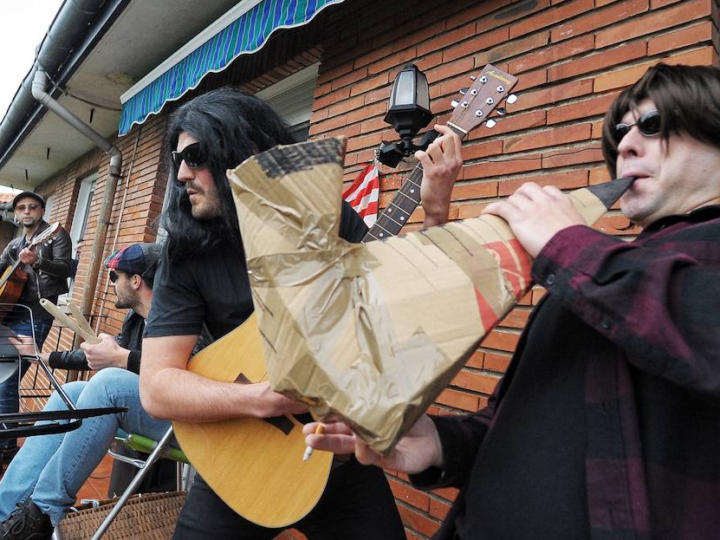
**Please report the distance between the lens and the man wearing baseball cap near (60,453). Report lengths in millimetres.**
1349 mm.

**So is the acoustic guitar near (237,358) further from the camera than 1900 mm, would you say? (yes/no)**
No.

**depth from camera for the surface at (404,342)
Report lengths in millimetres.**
587 mm.

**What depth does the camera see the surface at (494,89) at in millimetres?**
1225 mm.

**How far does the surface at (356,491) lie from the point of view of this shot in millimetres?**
1106 mm.

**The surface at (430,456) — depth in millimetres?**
812 mm.

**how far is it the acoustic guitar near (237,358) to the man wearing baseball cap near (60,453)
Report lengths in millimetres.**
555 mm.

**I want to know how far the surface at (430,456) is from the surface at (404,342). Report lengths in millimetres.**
304 mm.

